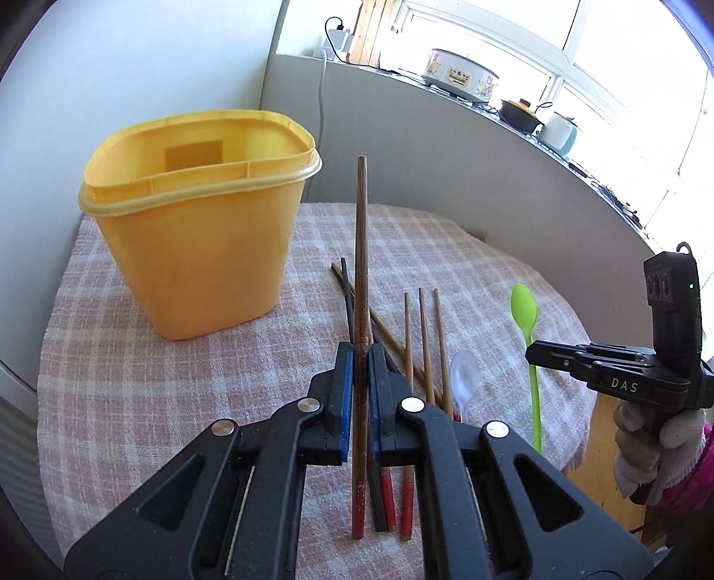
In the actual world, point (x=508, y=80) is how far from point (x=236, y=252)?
1239 mm
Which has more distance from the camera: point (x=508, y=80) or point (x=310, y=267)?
Point (x=508, y=80)
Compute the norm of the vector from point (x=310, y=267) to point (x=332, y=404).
209 mm
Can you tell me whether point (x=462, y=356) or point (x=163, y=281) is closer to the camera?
Point (x=163, y=281)
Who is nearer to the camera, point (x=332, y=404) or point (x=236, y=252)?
Point (x=332, y=404)
